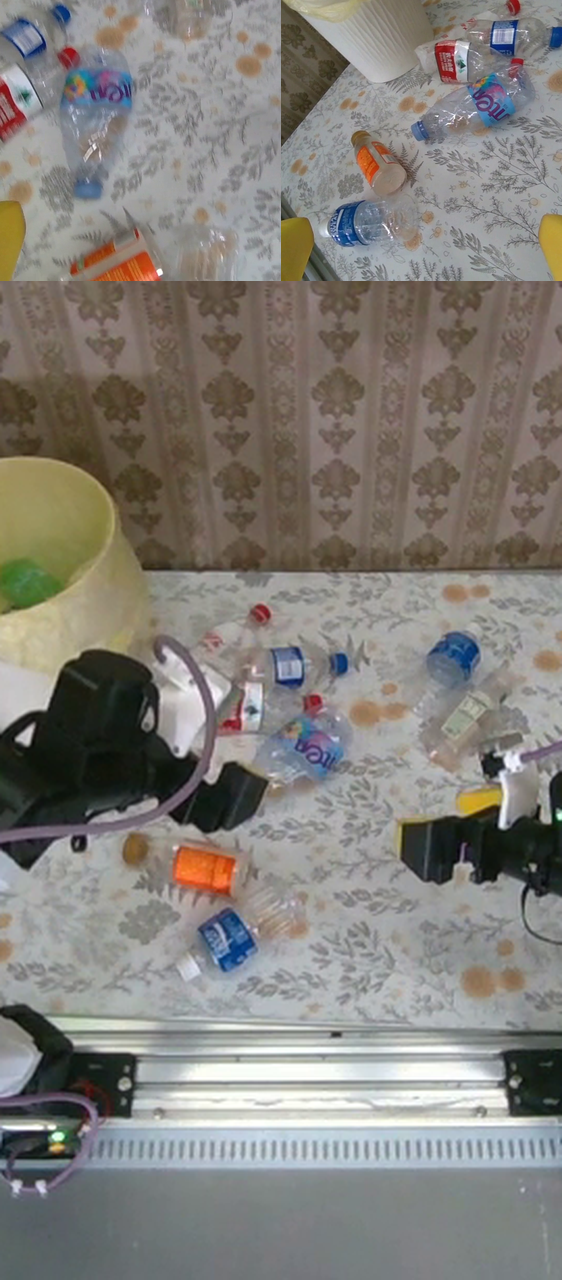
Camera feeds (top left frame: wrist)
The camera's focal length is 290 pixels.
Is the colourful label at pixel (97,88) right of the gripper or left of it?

Left, I think.

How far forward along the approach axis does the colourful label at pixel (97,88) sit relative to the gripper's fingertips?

10.4 in ahead.

